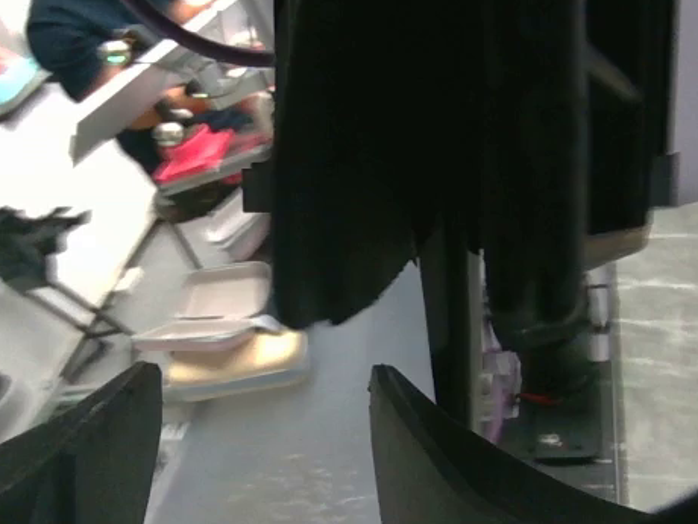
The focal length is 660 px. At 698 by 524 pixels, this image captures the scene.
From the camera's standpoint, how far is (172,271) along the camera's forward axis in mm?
2981

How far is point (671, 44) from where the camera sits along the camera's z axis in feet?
0.380

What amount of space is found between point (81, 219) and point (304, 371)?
6.480 ft

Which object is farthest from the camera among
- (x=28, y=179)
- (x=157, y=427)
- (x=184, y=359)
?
(x=28, y=179)

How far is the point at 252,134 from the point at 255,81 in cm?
53.1

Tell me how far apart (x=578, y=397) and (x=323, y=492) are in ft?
0.858

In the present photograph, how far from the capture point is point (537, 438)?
0.604m

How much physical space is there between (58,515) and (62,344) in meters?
2.951

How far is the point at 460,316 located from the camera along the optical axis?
10.1 centimetres

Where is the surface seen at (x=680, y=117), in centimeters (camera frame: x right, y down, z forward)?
(36.7, -16.0, 77.3)

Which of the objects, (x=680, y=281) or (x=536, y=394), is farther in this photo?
(x=680, y=281)

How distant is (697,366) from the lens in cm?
61.1

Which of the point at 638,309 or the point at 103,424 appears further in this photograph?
the point at 638,309

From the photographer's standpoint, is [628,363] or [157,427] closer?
[157,427]

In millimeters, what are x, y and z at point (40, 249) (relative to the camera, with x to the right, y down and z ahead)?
(-1128, -46, 2312)

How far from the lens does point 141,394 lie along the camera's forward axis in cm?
12.5

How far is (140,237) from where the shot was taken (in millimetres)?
3310

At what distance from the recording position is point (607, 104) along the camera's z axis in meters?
0.101

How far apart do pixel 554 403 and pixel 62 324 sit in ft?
8.480

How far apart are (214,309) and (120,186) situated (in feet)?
8.589

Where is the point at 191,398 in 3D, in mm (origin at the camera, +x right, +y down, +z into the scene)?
(-200, 173, 814)

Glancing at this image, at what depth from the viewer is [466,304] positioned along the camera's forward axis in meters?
0.099

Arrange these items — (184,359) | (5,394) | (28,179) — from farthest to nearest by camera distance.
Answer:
(28,179), (5,394), (184,359)
